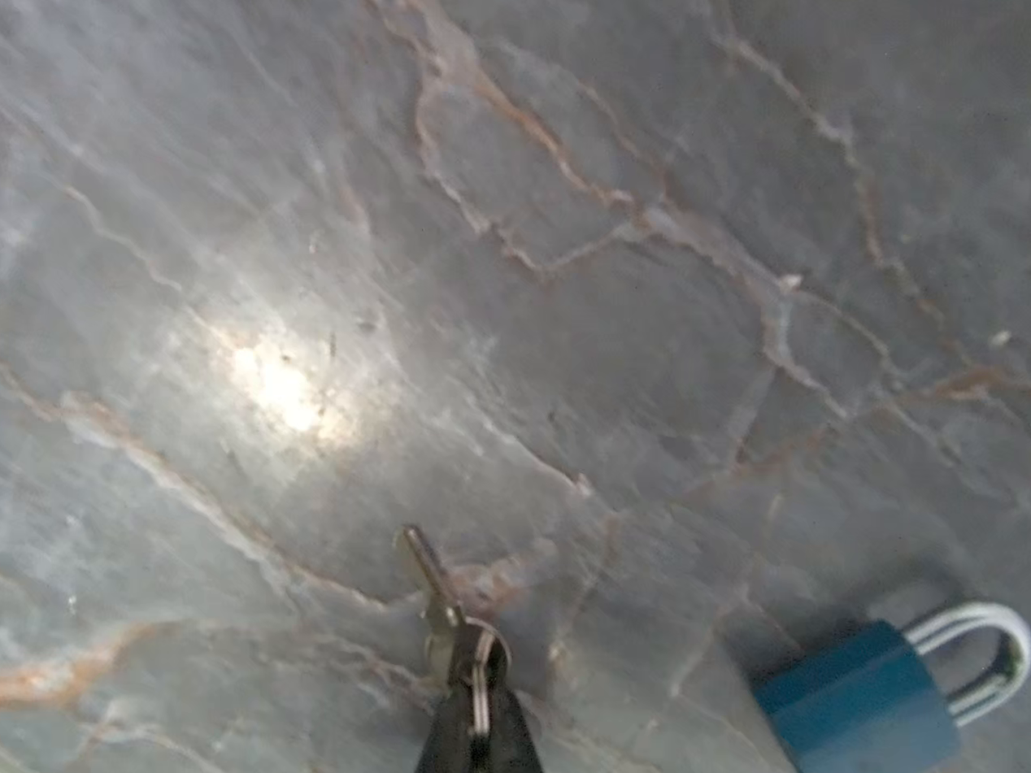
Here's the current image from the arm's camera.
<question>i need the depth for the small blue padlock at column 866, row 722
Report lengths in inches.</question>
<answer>The camera is 3.4 inches from the small blue padlock at column 866, row 722.</answer>
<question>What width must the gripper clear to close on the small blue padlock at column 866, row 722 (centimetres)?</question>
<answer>2.4 centimetres wide.</answer>
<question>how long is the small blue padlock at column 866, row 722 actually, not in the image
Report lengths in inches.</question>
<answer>Looks like 1.7 inches.</answer>
